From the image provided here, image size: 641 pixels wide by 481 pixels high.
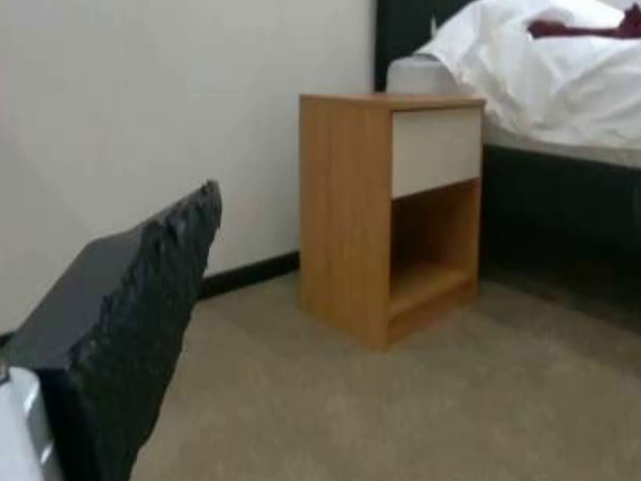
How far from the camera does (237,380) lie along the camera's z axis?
1.103 metres

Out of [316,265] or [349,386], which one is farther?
[316,265]

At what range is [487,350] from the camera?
1182 mm

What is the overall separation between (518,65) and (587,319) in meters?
0.552

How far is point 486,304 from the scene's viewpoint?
1.407 metres

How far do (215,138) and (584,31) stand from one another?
104.5 cm

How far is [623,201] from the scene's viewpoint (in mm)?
1134

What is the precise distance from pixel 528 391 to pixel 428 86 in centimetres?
72.8

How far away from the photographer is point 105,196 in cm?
126.6

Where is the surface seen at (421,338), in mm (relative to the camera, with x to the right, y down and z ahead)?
(250, 179, 1241)

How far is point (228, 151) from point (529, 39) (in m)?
0.866

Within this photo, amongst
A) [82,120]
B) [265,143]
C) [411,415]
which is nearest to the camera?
[411,415]

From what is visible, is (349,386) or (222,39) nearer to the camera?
(349,386)

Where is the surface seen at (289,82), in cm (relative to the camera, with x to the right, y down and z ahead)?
(-9.0, -35.8, 154.4)

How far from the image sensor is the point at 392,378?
1087mm

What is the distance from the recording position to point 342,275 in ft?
4.111

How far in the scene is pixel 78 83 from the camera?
1.195 metres

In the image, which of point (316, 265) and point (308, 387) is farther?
point (316, 265)

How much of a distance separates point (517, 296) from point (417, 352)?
444mm

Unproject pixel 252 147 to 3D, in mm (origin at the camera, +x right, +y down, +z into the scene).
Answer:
(-189, -200, 1494)

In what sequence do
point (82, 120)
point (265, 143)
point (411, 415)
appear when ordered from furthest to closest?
point (265, 143)
point (82, 120)
point (411, 415)

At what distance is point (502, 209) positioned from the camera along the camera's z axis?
140.1 centimetres

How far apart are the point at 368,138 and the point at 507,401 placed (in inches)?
20.02
